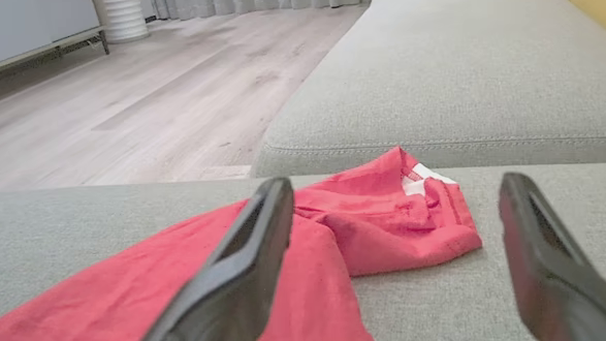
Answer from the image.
hey which is further back, the surface at x=491, y=105 or the surface at x=316, y=48 -> the surface at x=316, y=48
When you look at this picture and think about how far things are from the camera, which would you say is nearer, the surface at x=101, y=196 or the surface at x=421, y=292? -> the surface at x=421, y=292
I need the actual distance from the surface at x=421, y=292 to the surface at x=267, y=101, not the on-screen one. Answer in centimetres. -> about 160.2 cm
Estimate how far from the lens the surface at x=248, y=107 is. Answer in centimetres. -> about 180.3 cm
What's nearer the camera in this picture, the surface at x=267, y=101 or the surface at x=469, y=237? -> the surface at x=469, y=237
Distance, the surface at x=491, y=105 to the surface at x=248, y=107, in centimetres? -> about 129.3 cm
